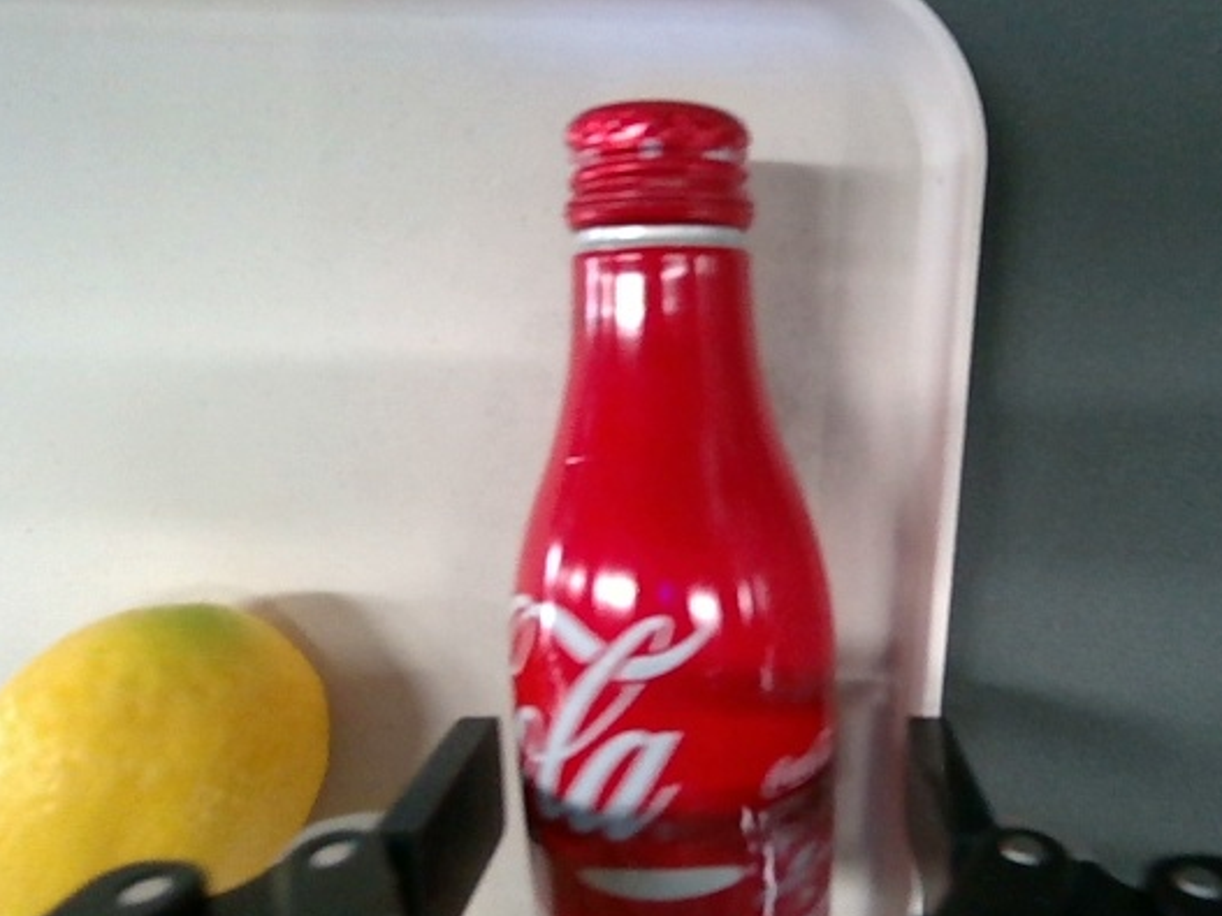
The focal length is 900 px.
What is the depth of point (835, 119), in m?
0.164
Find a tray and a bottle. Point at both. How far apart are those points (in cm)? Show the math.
Tray: pixel (281, 165), depth ≈ 17.2 cm
Bottle: pixel (673, 638), depth ≈ 12.2 cm
Offset in the image plane ≈ 11.4 cm
Depth offset = 17.2 − 12.2 = 5.0 cm
Distance = √(offset in the image plane² + depth offset²) = √(11.4² + 5.0²) = 12.4 cm
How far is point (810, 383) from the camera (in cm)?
16.9
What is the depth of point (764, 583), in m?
0.125
